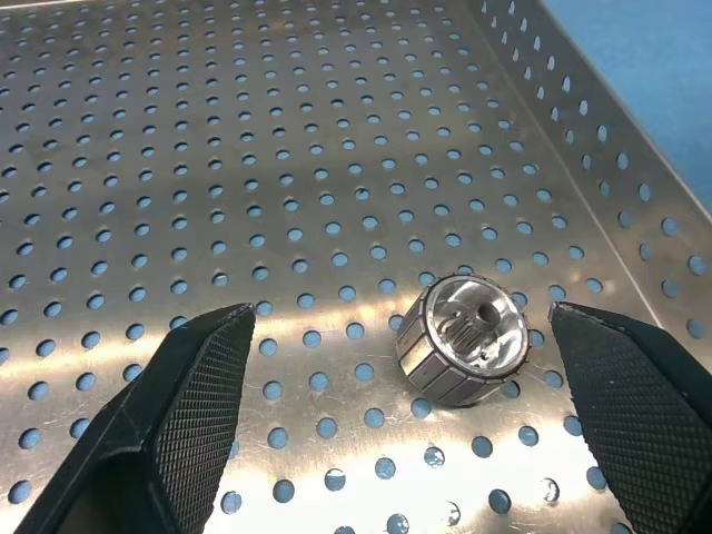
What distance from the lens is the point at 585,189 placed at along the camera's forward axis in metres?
0.213

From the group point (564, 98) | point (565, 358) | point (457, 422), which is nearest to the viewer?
point (565, 358)

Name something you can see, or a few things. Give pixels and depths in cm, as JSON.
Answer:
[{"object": "steel tray", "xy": [623, 145], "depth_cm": 19.1}]

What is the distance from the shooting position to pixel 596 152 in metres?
0.205

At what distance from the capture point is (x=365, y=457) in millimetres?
156

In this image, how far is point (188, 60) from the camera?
27.0cm

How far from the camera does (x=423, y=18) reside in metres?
0.291

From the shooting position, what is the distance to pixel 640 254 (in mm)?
189

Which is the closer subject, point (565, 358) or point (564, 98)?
point (565, 358)

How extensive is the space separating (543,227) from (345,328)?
0.107m

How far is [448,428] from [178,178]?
0.563 ft

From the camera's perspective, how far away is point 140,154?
230mm

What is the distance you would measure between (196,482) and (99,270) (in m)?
0.158

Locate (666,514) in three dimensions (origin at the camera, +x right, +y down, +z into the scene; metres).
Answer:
(0.048, 0.038, 0.066)

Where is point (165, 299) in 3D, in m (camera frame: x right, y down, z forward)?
(-0.078, 0.014, 0.186)

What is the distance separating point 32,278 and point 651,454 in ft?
0.739

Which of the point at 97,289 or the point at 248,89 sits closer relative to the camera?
the point at 97,289

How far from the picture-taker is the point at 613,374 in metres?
0.079
